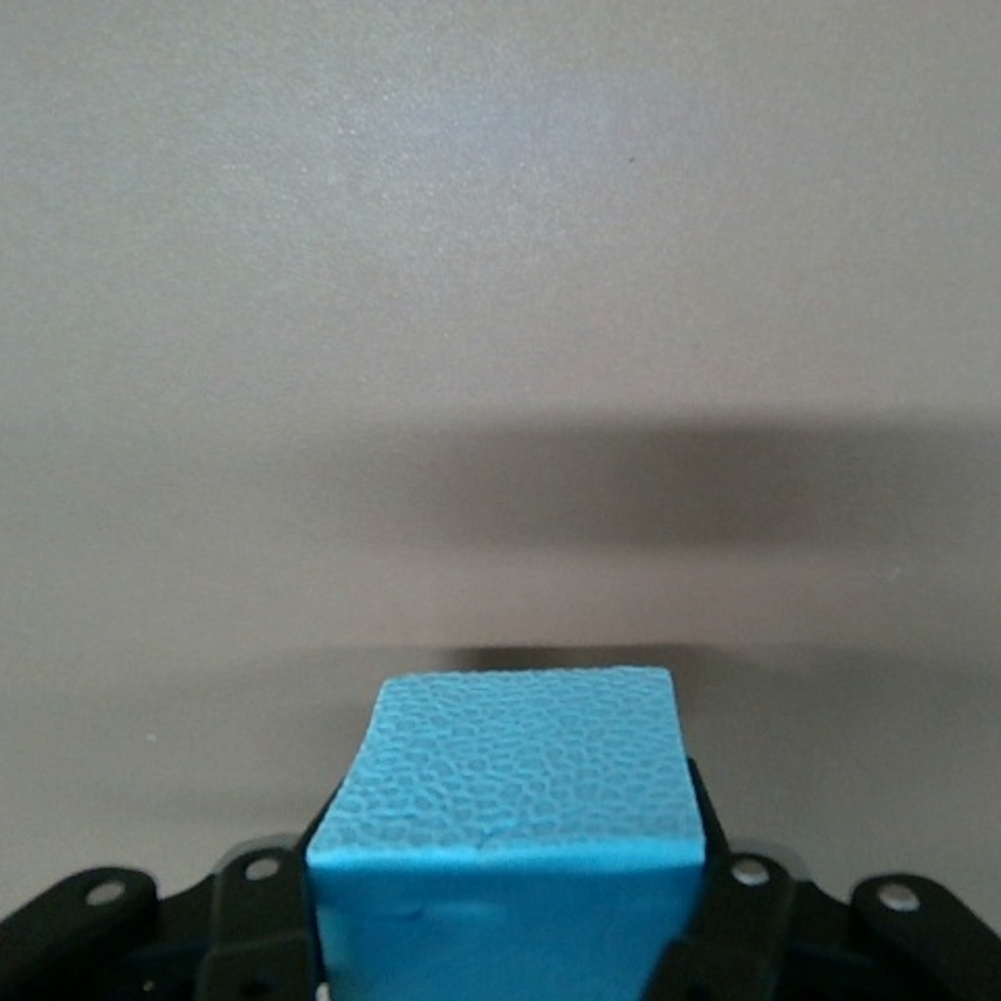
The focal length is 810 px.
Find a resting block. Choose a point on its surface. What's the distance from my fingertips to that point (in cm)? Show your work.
Where the fingertips would meet: pixel (531, 797), depth ≈ 16.4 cm
Resting block: pixel (507, 849), depth ≈ 11.7 cm
Forward = object depth - fingertip depth = 11.7 - 16.4 = -4.7 cm
Right of the fingertips ≈ 0.0 cm
Down from the fingertips ≈ -1.0 cm
Straight-line distance = √(forward² + right² + down²) = √((-4.7)² + 0.0² + (-1.0)²) = 4.8 cm
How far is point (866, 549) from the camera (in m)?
0.195
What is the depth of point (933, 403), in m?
0.187
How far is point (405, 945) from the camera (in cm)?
11.9
